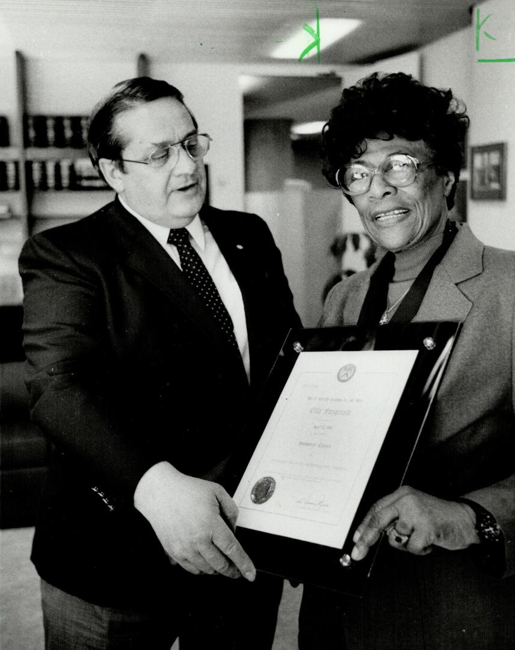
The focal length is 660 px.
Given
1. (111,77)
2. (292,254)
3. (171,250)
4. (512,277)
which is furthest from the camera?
(111,77)

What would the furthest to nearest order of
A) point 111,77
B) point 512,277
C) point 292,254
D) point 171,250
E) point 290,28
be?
point 111,77, point 292,254, point 290,28, point 171,250, point 512,277

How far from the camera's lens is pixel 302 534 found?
105 cm

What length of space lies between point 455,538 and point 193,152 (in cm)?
95

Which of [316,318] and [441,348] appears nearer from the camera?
[441,348]

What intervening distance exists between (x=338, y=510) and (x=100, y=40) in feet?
12.2

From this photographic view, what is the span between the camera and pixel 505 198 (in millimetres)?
2447

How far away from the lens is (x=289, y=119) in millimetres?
3902

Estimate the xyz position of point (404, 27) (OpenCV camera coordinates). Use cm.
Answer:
(58, -116, 257)

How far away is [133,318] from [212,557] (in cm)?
53

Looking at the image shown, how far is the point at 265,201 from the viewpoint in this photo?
20.4 feet

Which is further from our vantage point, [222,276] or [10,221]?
[10,221]

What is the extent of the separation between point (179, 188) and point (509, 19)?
3.17 ft

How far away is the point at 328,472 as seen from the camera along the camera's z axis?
107 centimetres

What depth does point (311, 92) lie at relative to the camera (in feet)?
10.4

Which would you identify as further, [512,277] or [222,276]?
[222,276]

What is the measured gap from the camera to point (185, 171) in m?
1.45

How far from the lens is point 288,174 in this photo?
5.52 m

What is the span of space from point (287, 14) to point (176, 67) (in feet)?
14.2

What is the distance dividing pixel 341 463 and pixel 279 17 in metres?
1.54

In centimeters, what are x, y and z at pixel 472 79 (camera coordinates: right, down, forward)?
(77, -88, 236)

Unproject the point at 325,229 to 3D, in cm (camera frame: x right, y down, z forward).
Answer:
(45, -63, 437)

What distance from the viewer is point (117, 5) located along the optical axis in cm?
200
